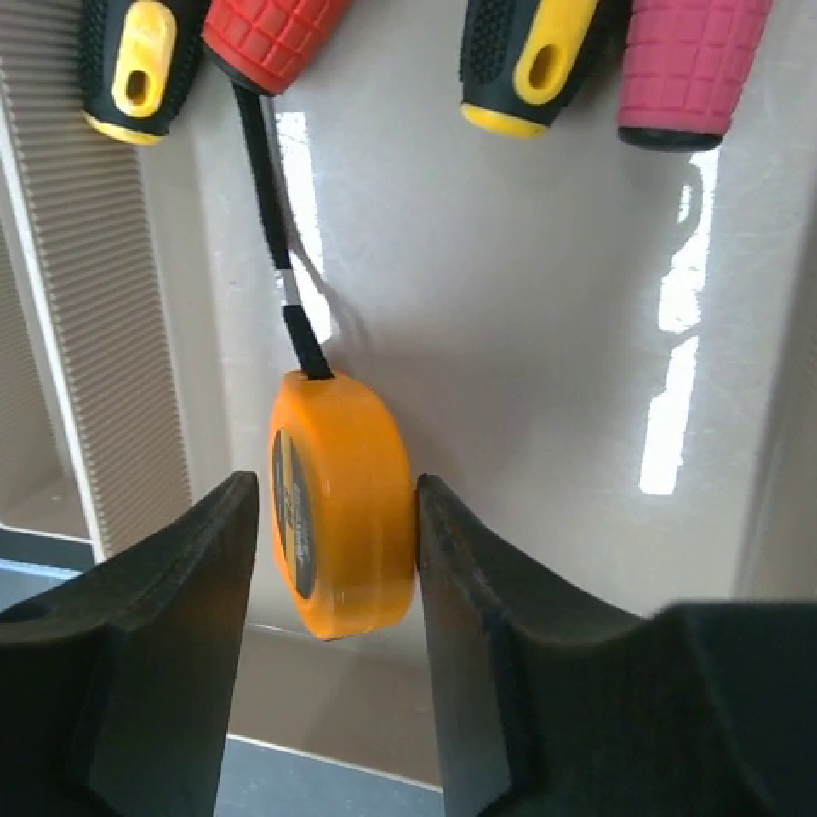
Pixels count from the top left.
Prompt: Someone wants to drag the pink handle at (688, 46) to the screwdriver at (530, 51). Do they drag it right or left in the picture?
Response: Left

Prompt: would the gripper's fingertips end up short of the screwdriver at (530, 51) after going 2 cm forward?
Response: Yes

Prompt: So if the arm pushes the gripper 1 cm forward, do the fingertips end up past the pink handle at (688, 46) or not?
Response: No

